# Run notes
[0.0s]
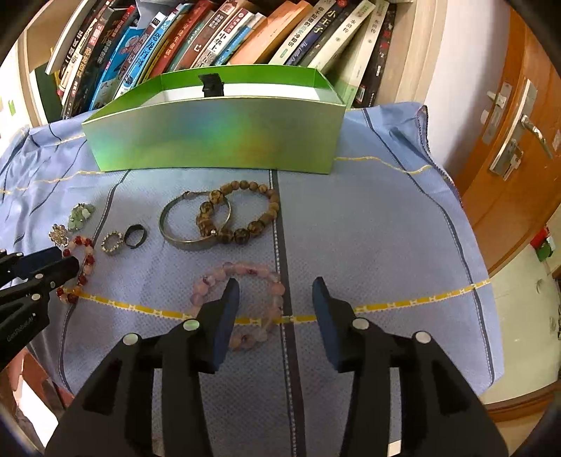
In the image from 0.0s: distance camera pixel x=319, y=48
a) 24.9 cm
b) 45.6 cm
a)
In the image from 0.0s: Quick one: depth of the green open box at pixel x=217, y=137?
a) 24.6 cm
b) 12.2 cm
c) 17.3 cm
c)
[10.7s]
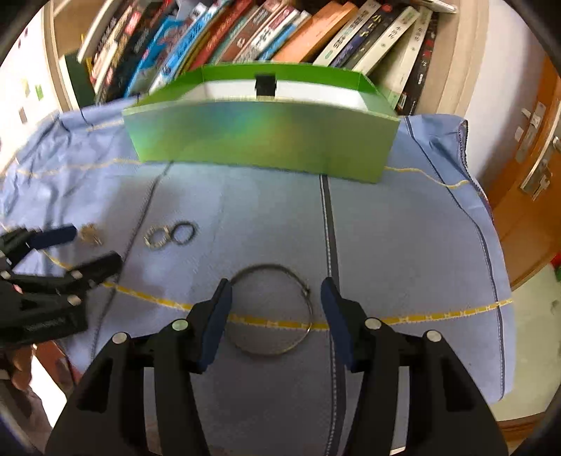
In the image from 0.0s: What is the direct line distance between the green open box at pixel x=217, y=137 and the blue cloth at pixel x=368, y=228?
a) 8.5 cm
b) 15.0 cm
b)
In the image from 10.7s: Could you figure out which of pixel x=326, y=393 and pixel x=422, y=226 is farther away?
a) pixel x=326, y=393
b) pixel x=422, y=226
b)
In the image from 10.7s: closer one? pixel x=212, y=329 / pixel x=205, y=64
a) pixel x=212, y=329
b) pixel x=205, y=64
a)
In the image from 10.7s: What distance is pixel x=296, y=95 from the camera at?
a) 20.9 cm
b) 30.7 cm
b)
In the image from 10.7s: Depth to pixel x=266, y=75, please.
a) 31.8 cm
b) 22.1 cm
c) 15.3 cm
c)
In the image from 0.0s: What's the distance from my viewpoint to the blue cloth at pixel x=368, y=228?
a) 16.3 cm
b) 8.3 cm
a)
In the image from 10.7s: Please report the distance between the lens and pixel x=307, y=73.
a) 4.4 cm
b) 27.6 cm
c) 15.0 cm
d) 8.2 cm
b)
